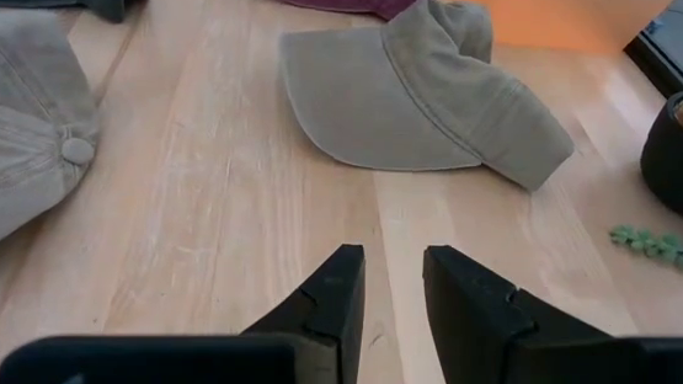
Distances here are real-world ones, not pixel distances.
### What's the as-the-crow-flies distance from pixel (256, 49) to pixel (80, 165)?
I'd say 0.169 m.

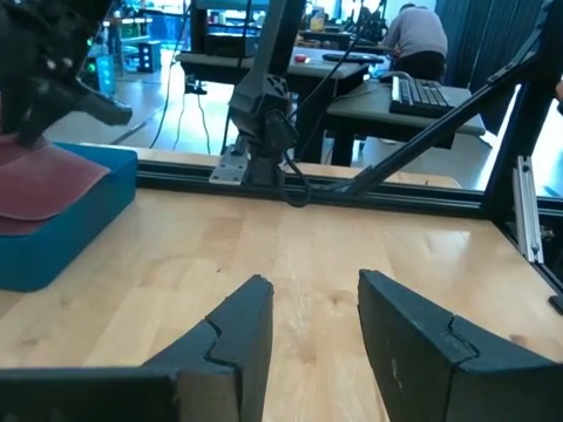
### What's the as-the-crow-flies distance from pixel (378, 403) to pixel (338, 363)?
I'd say 0.045 m.

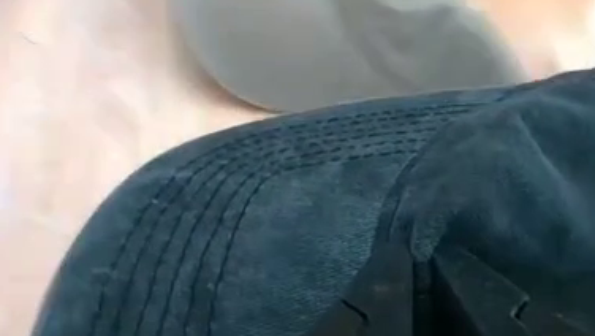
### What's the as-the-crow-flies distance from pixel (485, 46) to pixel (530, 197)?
I'd say 0.174 m.

